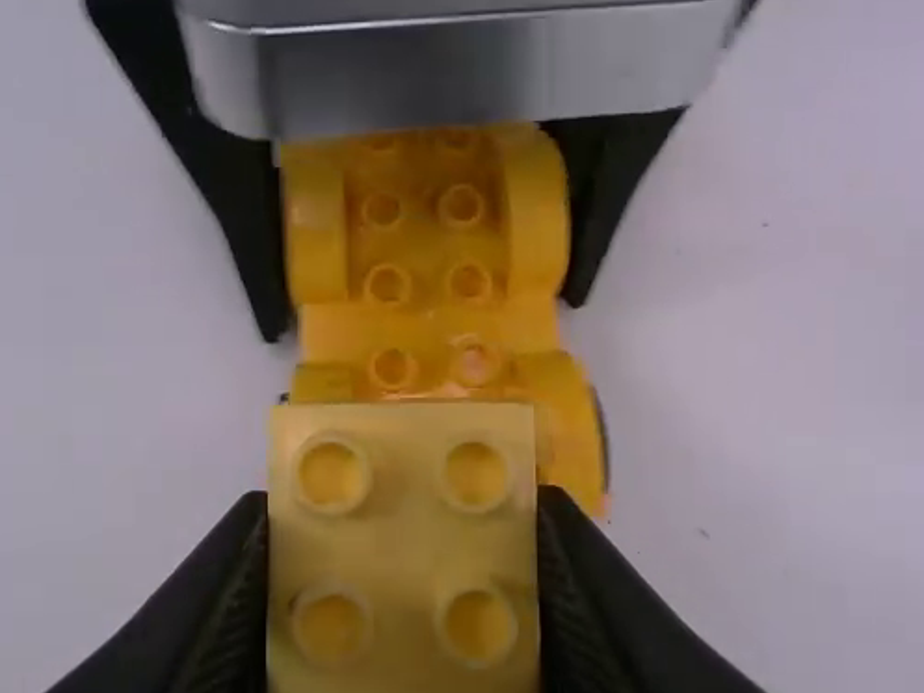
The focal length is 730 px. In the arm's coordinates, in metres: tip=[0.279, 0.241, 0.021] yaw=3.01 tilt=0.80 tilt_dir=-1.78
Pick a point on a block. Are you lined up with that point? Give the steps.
Block: pixel (404, 556)
Spot straight below the gripper: (407, 532)
Offset right in the picture ~ -0.001 m
Offset up in the picture ~ -0.003 m
Picture right, in the arm's axes = (cos(yaw), sin(yaw)) = (cos(3.01), sin(3.01)) = (-0.991, 0.131)
Picture up, in the arm's axes = (-sin(yaw), cos(yaw)) = (-0.131, -0.991)
Move = offset right * picture right + offset up * picture up = -0.001 * (-0.991, 0.131) + (-0.003) * (-0.131, -0.991) = (0.001, 0.003) m
Target = tip + move = (0.279, 0.241) + (0.001, 0.003) = (0.280, 0.244) m
Length of the move = sqrt(0.001**2 + 0.003**2) = 0.003 m
Lined up (within 0.02 m)? 0.003 < 0.02, so yes
